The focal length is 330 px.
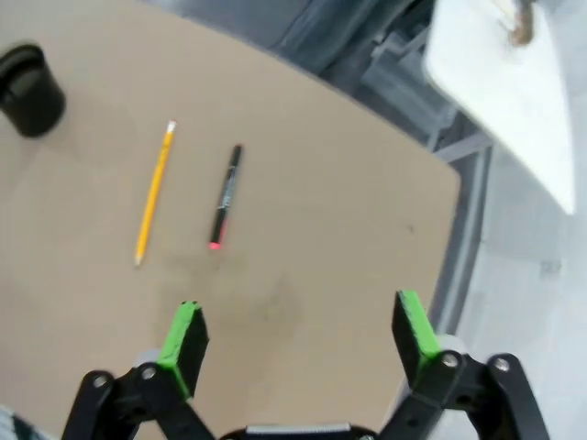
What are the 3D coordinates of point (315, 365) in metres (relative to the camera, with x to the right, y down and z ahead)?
(0.026, 0.171, 0.388)

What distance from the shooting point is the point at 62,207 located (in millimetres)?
320

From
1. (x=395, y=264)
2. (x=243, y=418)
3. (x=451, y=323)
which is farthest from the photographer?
(x=451, y=323)

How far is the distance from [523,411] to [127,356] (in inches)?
14.51

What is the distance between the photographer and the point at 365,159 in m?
0.459

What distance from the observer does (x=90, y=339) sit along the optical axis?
0.308 meters

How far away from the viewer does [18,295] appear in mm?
285

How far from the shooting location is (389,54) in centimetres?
157.5

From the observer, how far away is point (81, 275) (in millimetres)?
317

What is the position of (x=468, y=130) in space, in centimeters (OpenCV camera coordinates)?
(108.1, -59.8, 181.5)

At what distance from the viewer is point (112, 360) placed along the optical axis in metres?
0.313

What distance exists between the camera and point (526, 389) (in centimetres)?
7.0

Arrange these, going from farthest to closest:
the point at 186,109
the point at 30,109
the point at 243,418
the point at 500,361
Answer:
the point at 186,109
the point at 243,418
the point at 30,109
the point at 500,361

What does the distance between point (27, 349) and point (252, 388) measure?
0.277m

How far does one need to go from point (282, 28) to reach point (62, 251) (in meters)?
1.566

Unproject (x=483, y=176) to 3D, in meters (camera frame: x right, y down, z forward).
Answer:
(1.151, -0.306, 1.781)

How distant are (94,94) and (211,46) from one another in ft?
0.577

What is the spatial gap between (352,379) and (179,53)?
1.628 feet

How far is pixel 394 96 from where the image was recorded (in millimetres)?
1612

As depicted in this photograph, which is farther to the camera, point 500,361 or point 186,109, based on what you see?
point 186,109

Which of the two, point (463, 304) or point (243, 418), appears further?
point (463, 304)

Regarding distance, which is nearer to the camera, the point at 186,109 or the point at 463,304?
the point at 186,109

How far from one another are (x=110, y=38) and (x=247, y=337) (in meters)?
0.445
